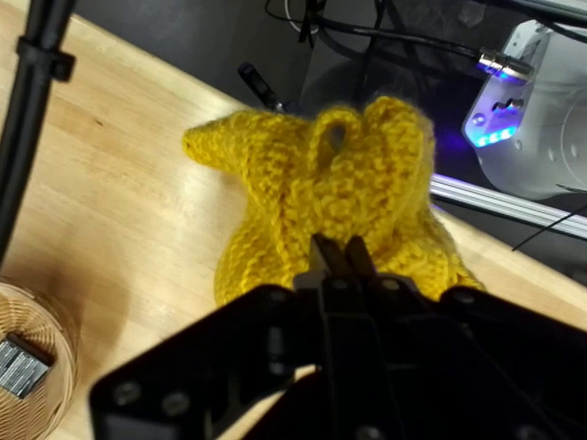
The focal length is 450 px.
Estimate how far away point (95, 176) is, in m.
0.412
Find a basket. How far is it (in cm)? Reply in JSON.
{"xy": [68, 348], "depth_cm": 34.4}
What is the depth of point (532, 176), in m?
0.503
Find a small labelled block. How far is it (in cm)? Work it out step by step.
Pixel: (14, 366)
Endpoints: (2, 387), (30, 345)
Size in pixels = sqrt((30 - 2)**2 + (387 - 345)**2) = 50 px
True size ~ 4.3 cm
Depth = focal length * true size / size in pixels = 450 * 4.3 / 50 = 38.7 cm
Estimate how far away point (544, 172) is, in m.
0.479
